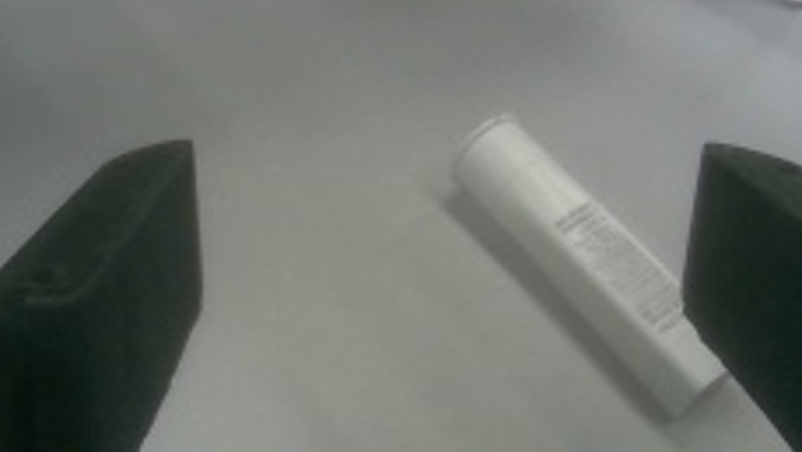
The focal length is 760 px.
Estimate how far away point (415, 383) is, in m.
0.19
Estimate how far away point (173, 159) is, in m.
0.09
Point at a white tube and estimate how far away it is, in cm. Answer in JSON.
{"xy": [618, 285], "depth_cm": 18.7}
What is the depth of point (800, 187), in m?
0.09
